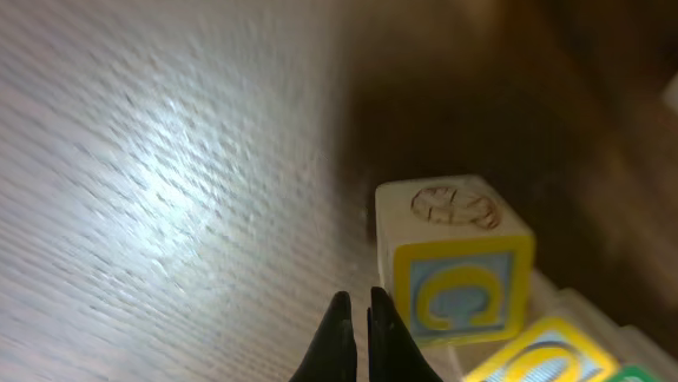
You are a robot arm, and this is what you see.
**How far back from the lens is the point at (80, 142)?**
0.099 m

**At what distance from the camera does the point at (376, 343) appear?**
0.069 m

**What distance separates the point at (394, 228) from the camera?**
0.089 m

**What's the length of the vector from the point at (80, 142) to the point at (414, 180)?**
0.088 m

